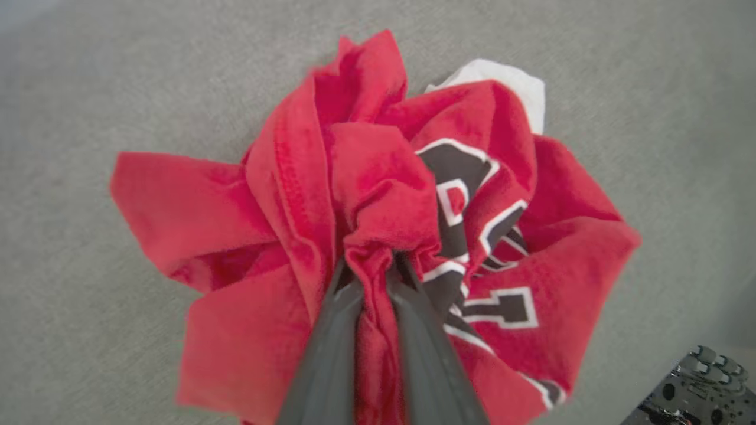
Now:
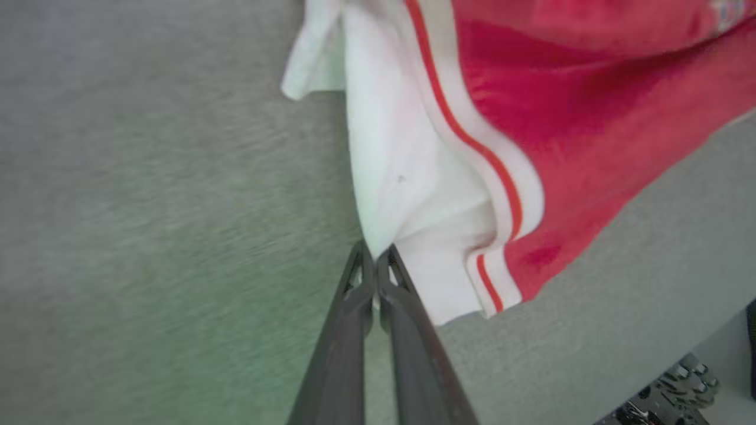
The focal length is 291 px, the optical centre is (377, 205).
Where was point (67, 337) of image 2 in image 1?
out of view
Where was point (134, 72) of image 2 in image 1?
[170, 337]
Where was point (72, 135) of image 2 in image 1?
[140, 384]
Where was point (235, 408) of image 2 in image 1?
out of view
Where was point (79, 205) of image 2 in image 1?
out of view
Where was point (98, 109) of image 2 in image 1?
[152, 365]
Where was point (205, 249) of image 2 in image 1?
out of view
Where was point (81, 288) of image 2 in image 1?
out of view
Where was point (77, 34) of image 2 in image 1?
[129, 318]
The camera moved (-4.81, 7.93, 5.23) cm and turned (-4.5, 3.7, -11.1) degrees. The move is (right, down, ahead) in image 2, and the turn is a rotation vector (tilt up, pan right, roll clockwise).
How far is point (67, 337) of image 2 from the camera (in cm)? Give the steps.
Same point in image 1: out of view, so can't triangulate
Depth by eye ~ 8.9 cm
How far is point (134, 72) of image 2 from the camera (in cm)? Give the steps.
Same point in image 1: (170, 337)
Lens distortion: too large to triangulate
Depth by eye ~ 9.3 cm
